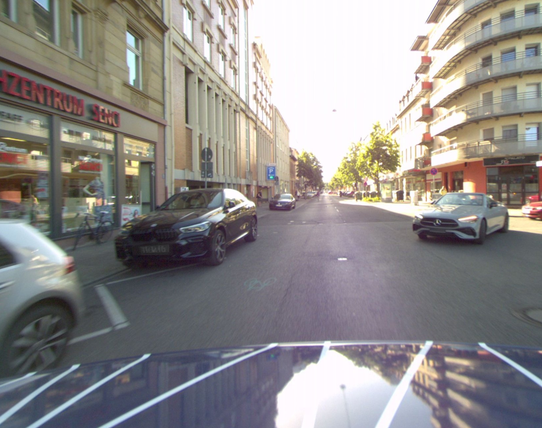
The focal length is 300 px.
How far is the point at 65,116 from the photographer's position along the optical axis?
8.92 metres

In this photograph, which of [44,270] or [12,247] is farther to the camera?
[44,270]

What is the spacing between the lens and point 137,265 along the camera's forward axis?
6.24m

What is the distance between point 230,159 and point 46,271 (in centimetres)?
2057

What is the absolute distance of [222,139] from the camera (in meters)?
20.8

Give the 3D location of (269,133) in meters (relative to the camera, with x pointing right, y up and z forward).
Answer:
(0.07, 10.28, 38.12)

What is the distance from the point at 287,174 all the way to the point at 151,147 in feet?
138

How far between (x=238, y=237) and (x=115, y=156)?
5748 mm

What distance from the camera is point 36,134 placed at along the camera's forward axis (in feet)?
27.9

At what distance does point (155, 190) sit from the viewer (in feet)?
44.1

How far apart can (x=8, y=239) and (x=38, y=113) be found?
651 cm

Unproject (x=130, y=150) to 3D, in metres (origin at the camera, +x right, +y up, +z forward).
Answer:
(-4.92, 2.37, 11.96)

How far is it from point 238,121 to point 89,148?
16116 millimetres

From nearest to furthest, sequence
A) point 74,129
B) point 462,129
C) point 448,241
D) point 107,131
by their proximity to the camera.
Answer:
1. point 448,241
2. point 74,129
3. point 107,131
4. point 462,129

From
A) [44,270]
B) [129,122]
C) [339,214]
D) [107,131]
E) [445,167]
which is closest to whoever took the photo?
[44,270]

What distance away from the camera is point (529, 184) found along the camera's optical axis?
1842 cm

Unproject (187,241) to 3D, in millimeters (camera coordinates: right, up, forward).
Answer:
(-1546, -505, 6360)

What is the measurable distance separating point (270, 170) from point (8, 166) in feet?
92.3

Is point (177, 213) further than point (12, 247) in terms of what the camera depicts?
Yes

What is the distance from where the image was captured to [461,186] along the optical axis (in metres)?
27.1

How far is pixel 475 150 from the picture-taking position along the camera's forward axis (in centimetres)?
1967

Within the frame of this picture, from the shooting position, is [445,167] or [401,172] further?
[401,172]

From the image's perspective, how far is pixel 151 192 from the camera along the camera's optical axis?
14356 mm
